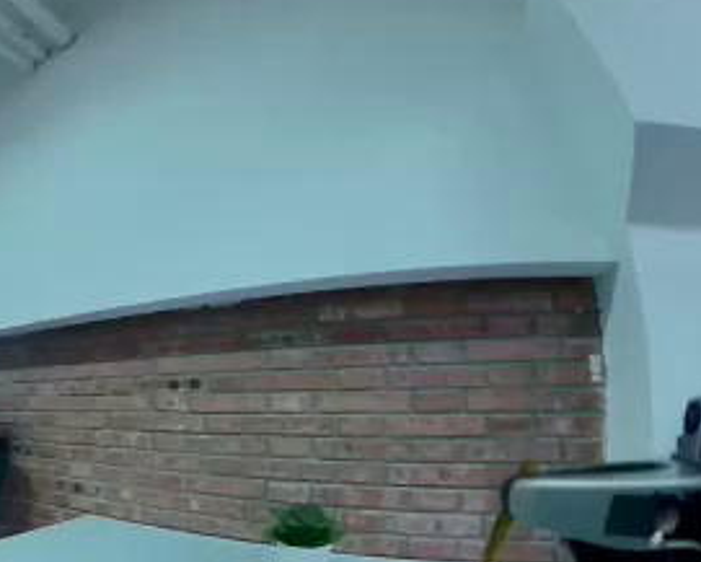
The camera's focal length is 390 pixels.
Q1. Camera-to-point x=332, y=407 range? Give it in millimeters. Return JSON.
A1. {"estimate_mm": 978}

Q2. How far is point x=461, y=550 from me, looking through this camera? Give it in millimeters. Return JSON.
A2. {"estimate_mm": 844}

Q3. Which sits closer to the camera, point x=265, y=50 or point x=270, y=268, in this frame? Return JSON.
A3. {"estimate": "point x=270, y=268"}

